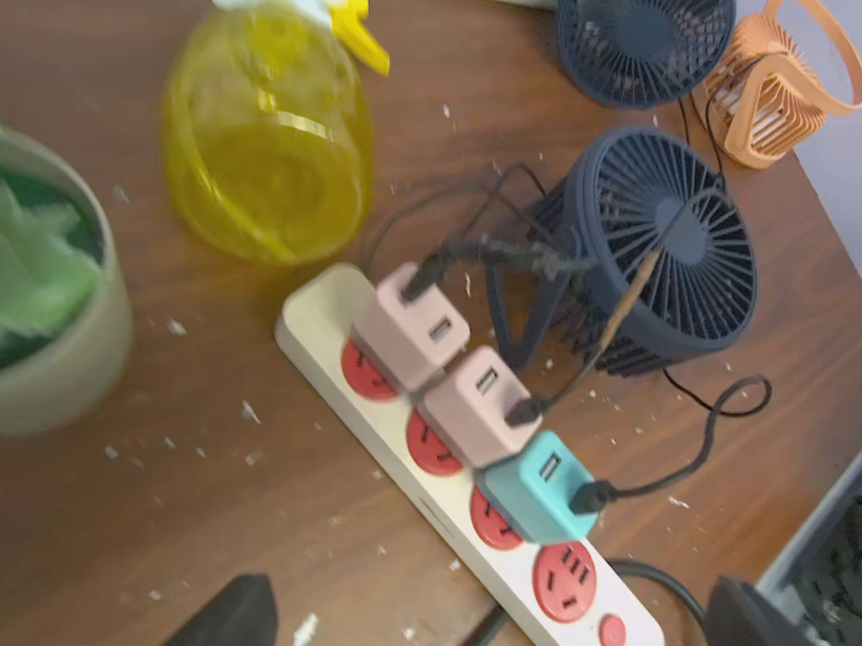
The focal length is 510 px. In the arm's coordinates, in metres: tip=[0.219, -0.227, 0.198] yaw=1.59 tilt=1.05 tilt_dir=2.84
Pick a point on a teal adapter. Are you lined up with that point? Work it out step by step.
Teal adapter: at (537, 486)
Spot straight below the gripper: (299, 595)
Error right in the image ~ 0.073 m
Error up in the image ~ 0.036 m
Image right, in the arm's axes = (cos(yaw), sin(yaw)) = (cos(1.59), sin(1.59)) = (-0.019, 1.000)
Image up, in the arm's axes = (-sin(yaw), cos(yaw)) = (-1.000, -0.019)
Move = error right * image right + error up * image up = 0.073 * (-0.019, 1.000) + 0.036 * (-1.000, -0.019) = (-0.037, 0.072) m
Target = tip + move = (0.219, -0.227) + (-0.037, 0.072) = (0.182, -0.155) m
Length of the move = sqrt((-0.037)**2 + 0.072**2) = 0.081 m
Lined up (within 0.02 m)? 0.081 >= 0.02, so no
